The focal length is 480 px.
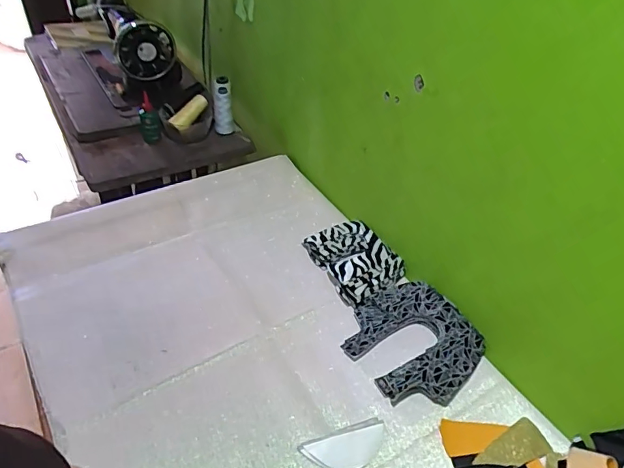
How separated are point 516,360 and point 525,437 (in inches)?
4.35

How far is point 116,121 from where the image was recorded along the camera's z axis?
4.094 feet

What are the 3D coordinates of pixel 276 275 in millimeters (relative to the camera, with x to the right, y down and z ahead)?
(-65, 75, 869)

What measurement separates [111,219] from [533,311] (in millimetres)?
753

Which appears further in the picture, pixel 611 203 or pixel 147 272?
pixel 147 272

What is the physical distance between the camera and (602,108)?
52.4 centimetres

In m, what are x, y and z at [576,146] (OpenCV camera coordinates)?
(0.311, -0.103, 0.564)

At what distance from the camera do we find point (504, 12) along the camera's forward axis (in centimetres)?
57.9

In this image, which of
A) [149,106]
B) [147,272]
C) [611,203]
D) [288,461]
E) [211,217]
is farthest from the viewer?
[149,106]

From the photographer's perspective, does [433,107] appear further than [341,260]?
No

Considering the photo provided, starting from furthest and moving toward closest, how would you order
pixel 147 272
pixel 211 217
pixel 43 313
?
pixel 211 217, pixel 147 272, pixel 43 313

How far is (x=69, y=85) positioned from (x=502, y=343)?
1.300 metres

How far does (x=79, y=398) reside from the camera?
0.663 meters

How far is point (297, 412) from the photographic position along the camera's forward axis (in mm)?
677

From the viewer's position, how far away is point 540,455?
2.113 feet

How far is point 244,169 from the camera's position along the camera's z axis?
1.094 meters

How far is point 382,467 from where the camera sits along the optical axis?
624mm

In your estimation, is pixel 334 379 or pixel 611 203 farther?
pixel 334 379

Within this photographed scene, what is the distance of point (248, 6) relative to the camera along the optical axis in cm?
111.1

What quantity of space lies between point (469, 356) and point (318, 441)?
0.878 feet

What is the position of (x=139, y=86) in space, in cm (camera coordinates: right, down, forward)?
(-43.1, -36.8, 119.5)

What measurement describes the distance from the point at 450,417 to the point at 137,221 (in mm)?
656

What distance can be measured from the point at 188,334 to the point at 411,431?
14.49 inches
